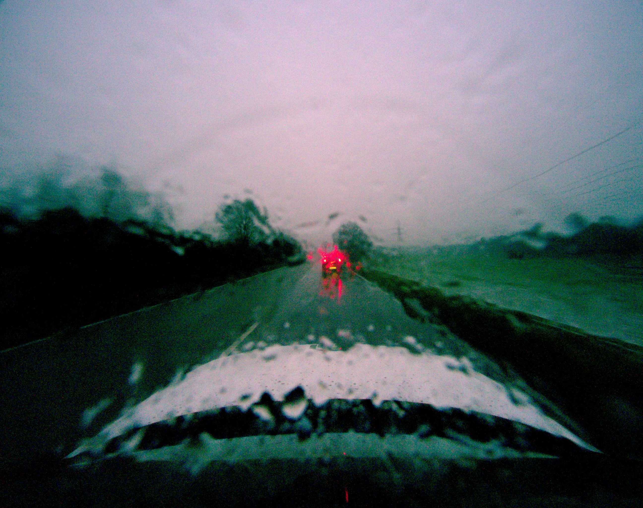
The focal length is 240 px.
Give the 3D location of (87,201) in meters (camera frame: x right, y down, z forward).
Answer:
(-12.18, -2.59, 12.29)

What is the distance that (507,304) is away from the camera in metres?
19.6

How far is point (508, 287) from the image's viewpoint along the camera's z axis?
27.8m

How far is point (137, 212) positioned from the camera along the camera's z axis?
46.3 feet

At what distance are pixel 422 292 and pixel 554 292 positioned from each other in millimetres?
24486

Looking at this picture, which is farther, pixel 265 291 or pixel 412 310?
pixel 265 291

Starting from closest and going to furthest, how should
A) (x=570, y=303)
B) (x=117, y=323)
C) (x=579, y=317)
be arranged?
(x=117, y=323) < (x=579, y=317) < (x=570, y=303)

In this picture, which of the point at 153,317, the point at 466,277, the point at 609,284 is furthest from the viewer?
the point at 466,277

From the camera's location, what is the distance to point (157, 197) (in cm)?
1635

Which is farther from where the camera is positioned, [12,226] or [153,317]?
[12,226]

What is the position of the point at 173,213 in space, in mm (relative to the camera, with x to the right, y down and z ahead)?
(-10801, -2714, 17015)

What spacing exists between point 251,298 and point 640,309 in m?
25.9

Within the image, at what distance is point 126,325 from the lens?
5.47 metres

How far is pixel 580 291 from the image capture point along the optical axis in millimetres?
24622

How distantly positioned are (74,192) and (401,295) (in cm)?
1579

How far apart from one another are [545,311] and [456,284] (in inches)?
578

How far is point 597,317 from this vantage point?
50.0 ft

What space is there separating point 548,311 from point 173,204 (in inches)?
1065

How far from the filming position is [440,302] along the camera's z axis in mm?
7470

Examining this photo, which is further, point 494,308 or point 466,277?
point 466,277

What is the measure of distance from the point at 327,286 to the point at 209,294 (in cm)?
986

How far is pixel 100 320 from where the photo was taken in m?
5.92

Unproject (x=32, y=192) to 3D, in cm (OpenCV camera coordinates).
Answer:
(-1561, -314, 1278)
